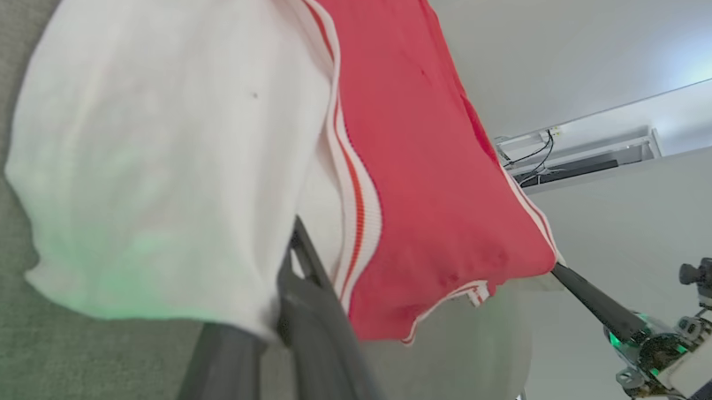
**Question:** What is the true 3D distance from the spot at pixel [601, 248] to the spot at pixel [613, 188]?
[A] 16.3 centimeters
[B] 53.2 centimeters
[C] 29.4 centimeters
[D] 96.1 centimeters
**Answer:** A

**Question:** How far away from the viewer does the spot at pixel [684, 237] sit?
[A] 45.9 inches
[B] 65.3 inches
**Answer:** A

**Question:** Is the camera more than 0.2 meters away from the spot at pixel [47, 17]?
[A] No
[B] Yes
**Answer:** A

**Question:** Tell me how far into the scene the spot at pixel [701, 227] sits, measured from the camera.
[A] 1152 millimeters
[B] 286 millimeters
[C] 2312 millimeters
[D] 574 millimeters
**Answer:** A

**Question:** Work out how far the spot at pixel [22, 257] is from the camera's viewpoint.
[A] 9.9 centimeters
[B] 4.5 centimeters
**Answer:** A

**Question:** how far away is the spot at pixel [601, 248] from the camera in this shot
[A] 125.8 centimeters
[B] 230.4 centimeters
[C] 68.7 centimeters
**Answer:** A

